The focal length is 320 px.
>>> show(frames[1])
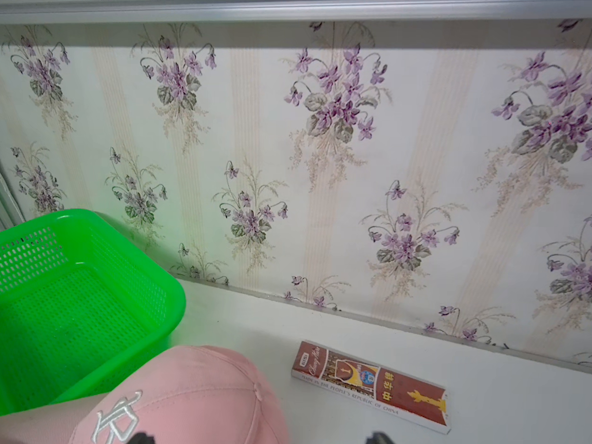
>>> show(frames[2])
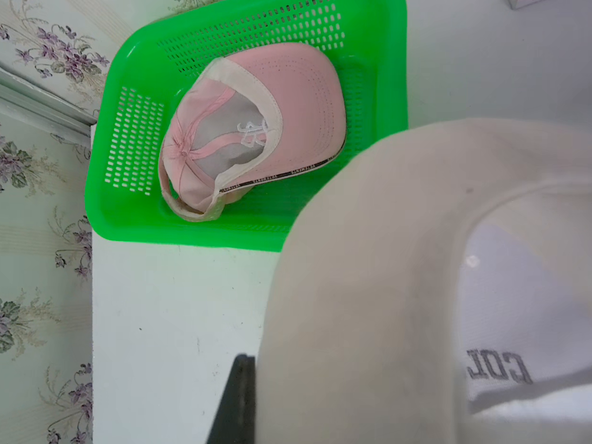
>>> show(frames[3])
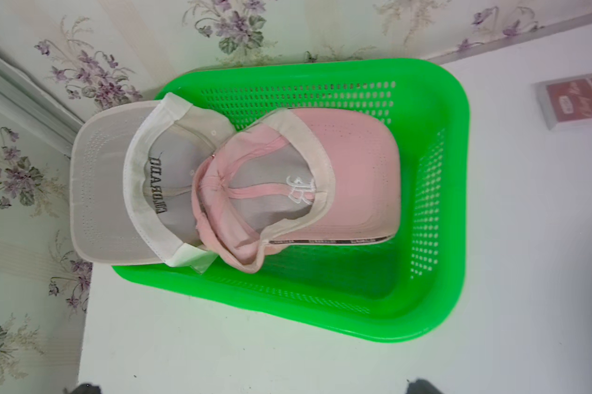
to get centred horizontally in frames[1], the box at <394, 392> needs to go left.
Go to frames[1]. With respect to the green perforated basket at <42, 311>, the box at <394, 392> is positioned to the right in the frame.
